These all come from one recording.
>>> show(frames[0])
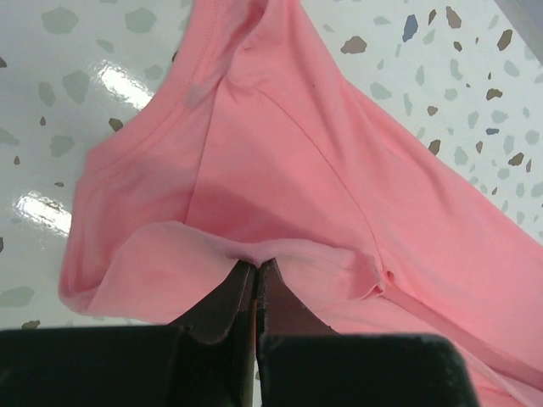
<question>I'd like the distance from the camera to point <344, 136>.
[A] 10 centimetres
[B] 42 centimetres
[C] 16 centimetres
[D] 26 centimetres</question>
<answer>D</answer>
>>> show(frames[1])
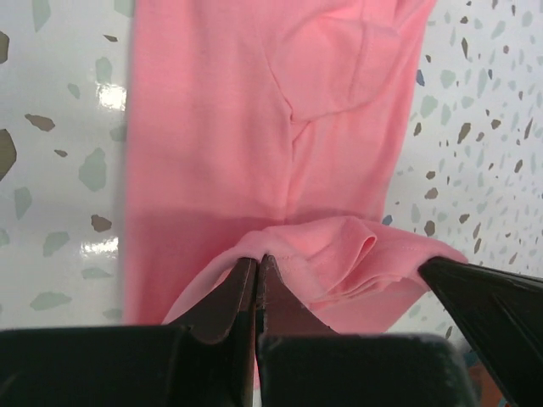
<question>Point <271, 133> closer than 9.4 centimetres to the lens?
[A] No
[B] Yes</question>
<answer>A</answer>
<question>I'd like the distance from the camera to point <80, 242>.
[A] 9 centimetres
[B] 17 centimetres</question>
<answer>B</answer>
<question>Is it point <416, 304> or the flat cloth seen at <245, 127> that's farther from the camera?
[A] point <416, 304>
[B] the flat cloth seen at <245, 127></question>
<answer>A</answer>
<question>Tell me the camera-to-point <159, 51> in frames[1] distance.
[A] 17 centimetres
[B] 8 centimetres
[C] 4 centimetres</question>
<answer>A</answer>
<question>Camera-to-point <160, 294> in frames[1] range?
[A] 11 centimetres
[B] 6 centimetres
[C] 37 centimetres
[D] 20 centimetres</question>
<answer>D</answer>
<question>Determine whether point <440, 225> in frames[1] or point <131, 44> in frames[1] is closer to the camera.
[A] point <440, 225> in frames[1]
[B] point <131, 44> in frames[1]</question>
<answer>B</answer>
